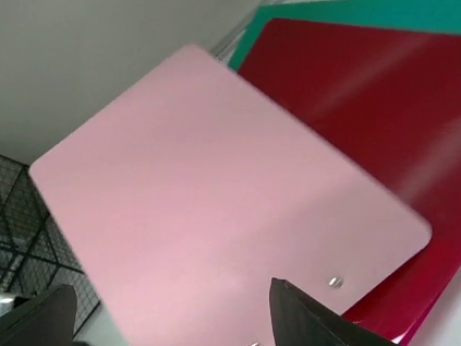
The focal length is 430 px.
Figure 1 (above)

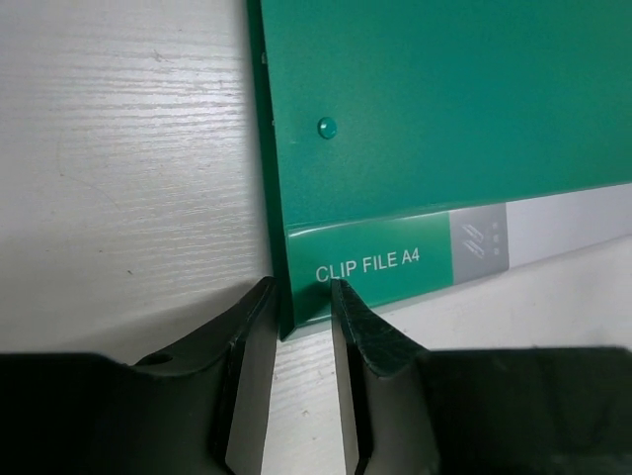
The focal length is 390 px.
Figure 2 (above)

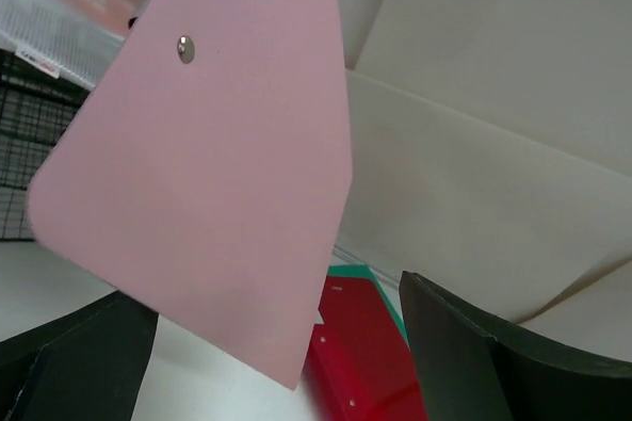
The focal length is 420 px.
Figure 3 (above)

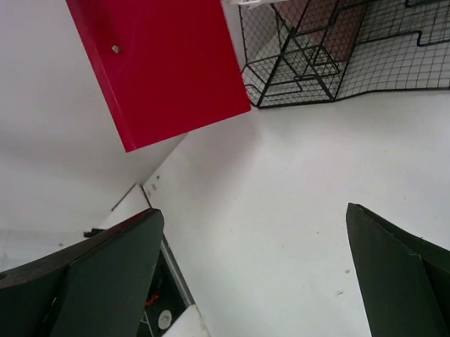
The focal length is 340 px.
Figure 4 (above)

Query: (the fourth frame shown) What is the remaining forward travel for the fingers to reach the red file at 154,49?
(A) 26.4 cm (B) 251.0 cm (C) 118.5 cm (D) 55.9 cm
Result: A
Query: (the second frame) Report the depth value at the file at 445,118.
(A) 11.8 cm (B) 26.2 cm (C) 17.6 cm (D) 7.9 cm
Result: C
